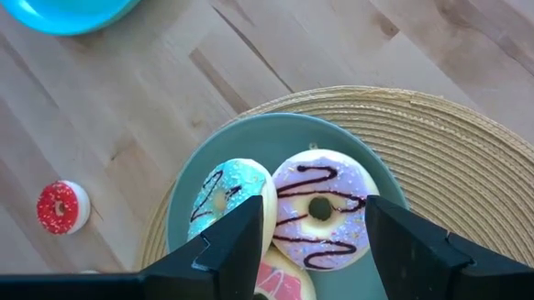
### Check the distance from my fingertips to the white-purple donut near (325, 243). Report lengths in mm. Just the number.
96

